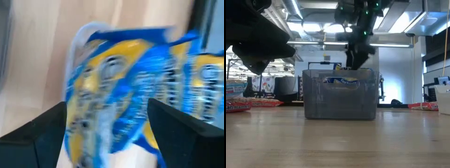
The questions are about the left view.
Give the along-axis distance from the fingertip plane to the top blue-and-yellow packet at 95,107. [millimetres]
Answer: I'd say 17 millimetres.
